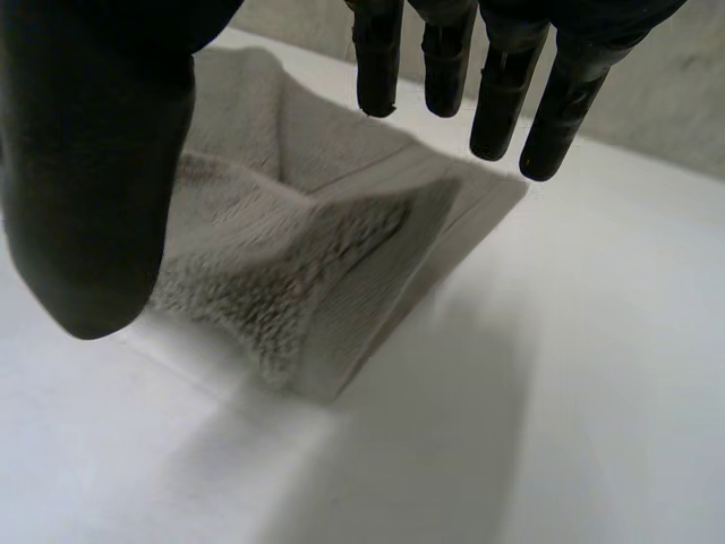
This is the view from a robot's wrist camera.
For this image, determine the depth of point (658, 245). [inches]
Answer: Roughly 13.6 in from the viewpoint.
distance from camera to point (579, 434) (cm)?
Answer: 19.1 cm.
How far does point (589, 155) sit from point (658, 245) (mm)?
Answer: Estimated: 196 mm.
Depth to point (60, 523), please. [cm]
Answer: 12.9 cm or so.
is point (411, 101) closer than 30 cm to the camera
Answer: nope
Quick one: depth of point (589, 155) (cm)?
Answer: The depth is 50.4 cm.
